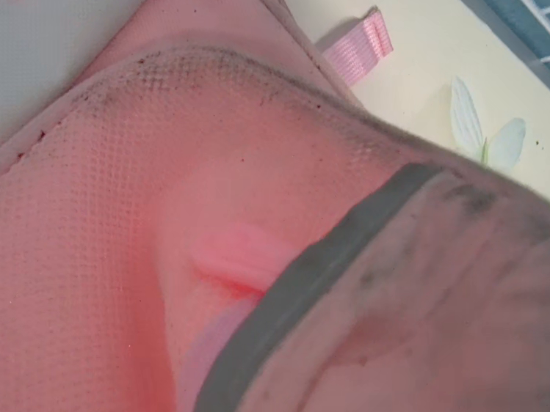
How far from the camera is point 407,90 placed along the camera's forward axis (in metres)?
0.36

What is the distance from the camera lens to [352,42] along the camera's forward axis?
1.090 ft

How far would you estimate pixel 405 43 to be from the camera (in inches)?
14.28

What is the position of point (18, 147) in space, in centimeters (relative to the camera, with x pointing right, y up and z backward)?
(-6.2, 1.3, -11.6)

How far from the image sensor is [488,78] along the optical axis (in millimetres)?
420

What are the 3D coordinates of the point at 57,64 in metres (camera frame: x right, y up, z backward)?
(-0.058, 0.034, -0.132)

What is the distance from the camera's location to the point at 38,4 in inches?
5.28

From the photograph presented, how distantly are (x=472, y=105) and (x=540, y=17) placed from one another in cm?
10.7

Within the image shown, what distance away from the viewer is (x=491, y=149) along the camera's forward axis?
0.42m

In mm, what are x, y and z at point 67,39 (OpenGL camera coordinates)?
(-56, 41, -135)

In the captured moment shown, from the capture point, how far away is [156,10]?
150mm

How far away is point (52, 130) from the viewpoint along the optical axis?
0.12m

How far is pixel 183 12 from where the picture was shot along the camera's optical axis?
6.01 inches
